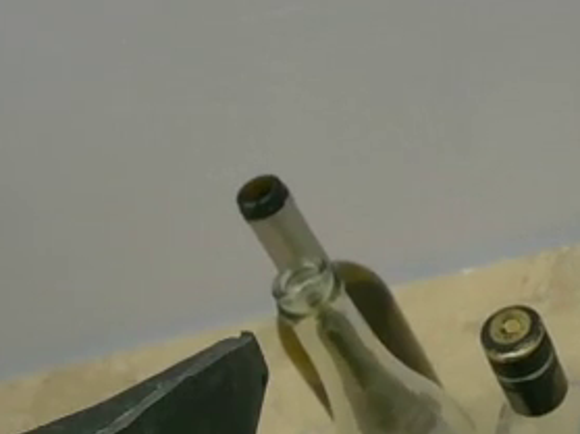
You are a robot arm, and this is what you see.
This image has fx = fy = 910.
How far is the spot at pixel x=408, y=169 from where the picture was taken (millimeters)? Reply in plain English.
The camera is separated from the spot at pixel x=408, y=169 by 768 millimetres.

Which is further off, the spot at pixel x=17, y=327 or the spot at pixel x=96, y=48? Reply in plain English.
Of the spot at pixel x=17, y=327 and the spot at pixel x=96, y=48, the camera is farther from the spot at pixel x=17, y=327.

How much extra distance from the camera does the spot at pixel x=206, y=287 have compared with the spot at pixel x=173, y=113 (millimeters)? Reply in plain English.
With the spot at pixel x=173, y=113 set to zero depth, the spot at pixel x=206, y=287 sits at 127 millimetres.

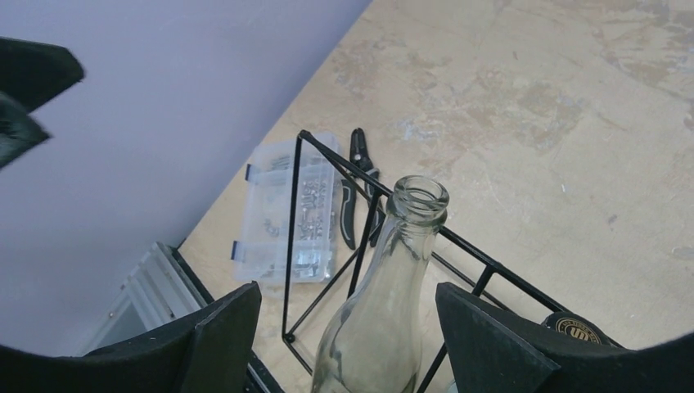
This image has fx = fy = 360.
How far is the spot at pixel x=364, y=106 from where the picture was taken (millimeters)? Reply in plain English.
The camera is separated from the spot at pixel x=364, y=106 by 534 millimetres.

Which is further off, the spot at pixel x=316, y=65 or the spot at pixel x=24, y=284? Reply in plain English.
Of the spot at pixel x=316, y=65 and the spot at pixel x=24, y=284, the camera is farther from the spot at pixel x=316, y=65.

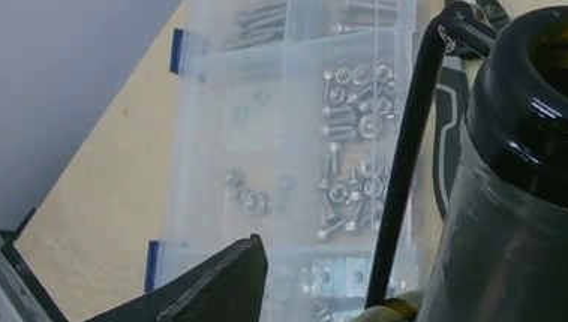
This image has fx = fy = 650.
How far is the spot at pixel x=486, y=168 from where the picture was taken (millimeters)? Reply in plain English.
The camera is separated from the spot at pixel x=486, y=168 by 73 millimetres.

Which is further off, the spot at pixel x=240, y=211 or the spot at pixel x=474, y=217? Reply in plain English.
Of the spot at pixel x=240, y=211 and the spot at pixel x=474, y=217, the camera is farther from the spot at pixel x=240, y=211.

